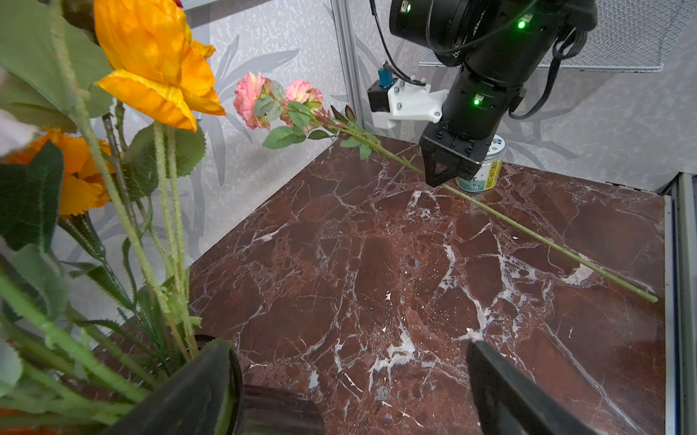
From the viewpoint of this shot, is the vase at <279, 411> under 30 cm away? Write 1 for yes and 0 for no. 1
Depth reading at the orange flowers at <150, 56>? 11.5 cm
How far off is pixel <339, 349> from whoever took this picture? 36.2 cm
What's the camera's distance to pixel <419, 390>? 31.2 cm
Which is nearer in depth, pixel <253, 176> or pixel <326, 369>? pixel <326, 369>
